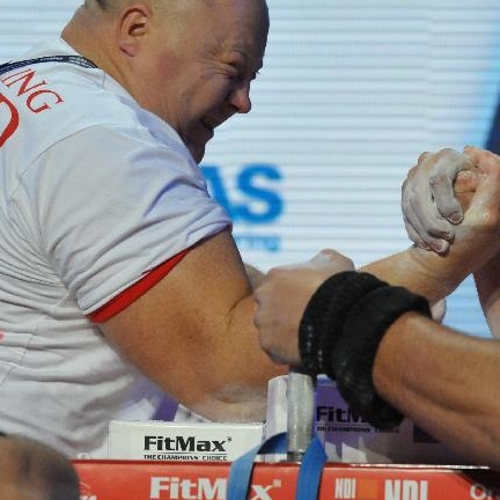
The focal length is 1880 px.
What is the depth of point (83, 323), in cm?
173.6
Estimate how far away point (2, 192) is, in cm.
173.0
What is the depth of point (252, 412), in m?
1.741
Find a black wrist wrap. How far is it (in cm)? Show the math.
Location: (354, 337)
Endpoints: (353, 271), (357, 414)
Span in the image = √((357 − 353)² + (414 − 271)²) = 143 px
True span ≈ 11.0 cm
Distance = focal length × true span / span in the image = 1880 × 11.0 / 143 = 144.6 cm
